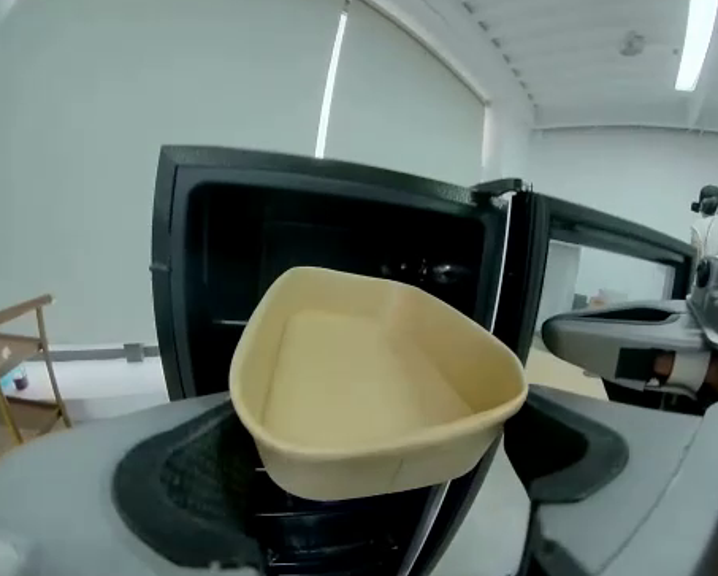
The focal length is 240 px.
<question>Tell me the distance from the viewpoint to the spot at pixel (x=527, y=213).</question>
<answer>202 mm</answer>
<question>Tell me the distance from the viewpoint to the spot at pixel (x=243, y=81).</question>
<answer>811 mm</answer>
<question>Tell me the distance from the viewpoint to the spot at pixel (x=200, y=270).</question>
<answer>221 mm</answer>
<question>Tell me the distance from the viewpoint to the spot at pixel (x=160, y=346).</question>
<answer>199 mm</answer>
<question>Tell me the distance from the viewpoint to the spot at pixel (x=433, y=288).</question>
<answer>314 mm</answer>
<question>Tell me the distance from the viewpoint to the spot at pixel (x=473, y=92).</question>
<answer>1758 mm</answer>
